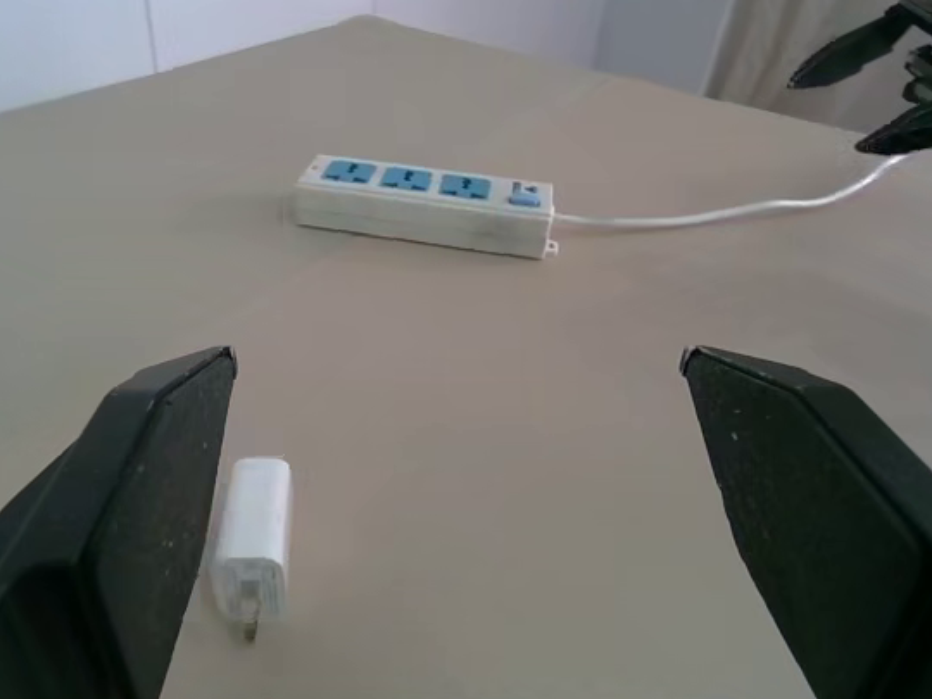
Numbering them 1 and 2 from the left in this photo, which gets number 1, the white charger or the blue switch? -> the white charger
Which edge should a side-to-side scan start from, left or right, if the blue switch is meant to come ahead of the white charger? -> right
Under the convention that brightness falls off with distance from the lens in a depth image, which object shows up more dimly, the white charger or the blue switch? -> the blue switch
